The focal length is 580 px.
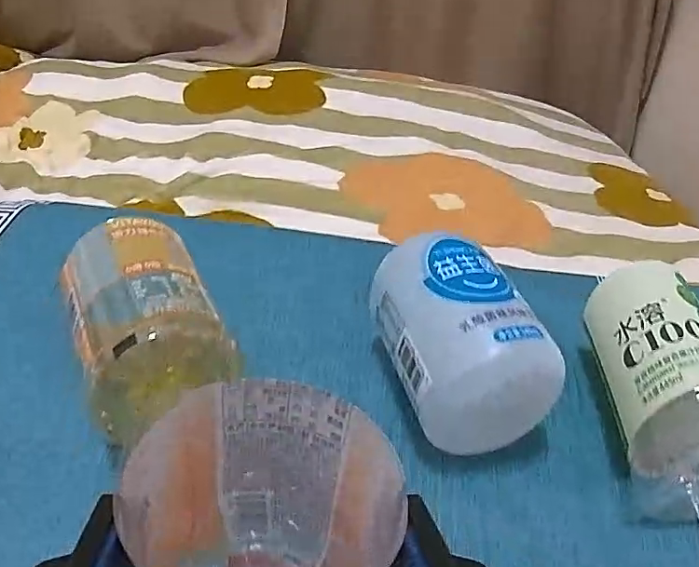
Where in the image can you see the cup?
(260, 551)

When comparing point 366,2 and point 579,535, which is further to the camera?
point 366,2

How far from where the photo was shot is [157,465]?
100mm

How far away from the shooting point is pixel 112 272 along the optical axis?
0.653 feet

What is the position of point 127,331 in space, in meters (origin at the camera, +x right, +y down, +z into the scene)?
(-0.072, 0.015, 0.176)

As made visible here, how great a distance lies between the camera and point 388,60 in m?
1.34

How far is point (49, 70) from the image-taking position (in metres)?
1.04

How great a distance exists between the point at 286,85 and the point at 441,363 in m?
0.93

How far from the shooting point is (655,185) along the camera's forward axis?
3.129 feet

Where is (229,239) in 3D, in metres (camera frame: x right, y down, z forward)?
(-0.069, -0.026, 0.329)

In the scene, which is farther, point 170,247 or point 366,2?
point 366,2

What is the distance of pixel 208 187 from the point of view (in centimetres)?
75.2

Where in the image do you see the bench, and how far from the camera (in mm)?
(534, 554), 189 mm

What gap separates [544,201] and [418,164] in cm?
19.9

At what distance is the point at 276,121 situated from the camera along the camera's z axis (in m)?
0.92

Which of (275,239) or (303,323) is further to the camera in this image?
(275,239)

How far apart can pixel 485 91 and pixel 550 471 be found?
1.15 m

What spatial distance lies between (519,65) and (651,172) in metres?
0.41

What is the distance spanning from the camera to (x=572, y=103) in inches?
54.64
